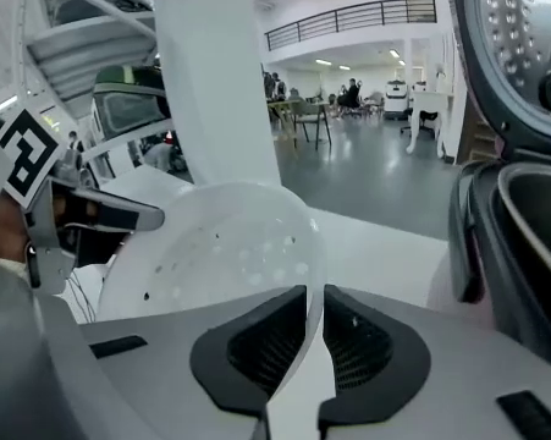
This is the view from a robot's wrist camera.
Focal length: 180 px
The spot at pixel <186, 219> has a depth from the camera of 20 cm.
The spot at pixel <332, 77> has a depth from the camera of 427 cm.
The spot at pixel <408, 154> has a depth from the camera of 181 cm.
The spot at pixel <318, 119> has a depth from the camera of 222 cm.
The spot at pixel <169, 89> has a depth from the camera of 47 cm.
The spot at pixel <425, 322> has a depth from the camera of 6 cm.
